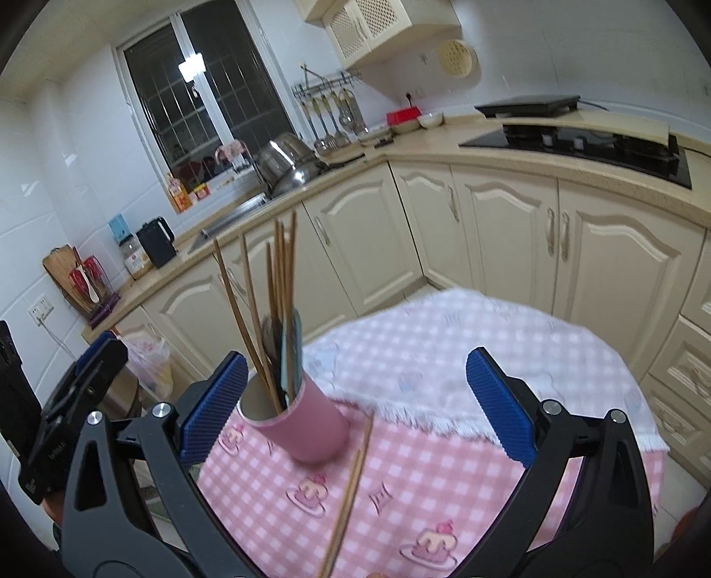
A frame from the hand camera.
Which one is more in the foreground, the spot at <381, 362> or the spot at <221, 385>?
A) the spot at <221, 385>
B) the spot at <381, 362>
A

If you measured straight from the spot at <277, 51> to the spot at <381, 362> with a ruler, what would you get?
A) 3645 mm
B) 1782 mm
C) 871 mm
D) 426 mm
B

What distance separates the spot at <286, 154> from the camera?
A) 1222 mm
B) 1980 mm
A

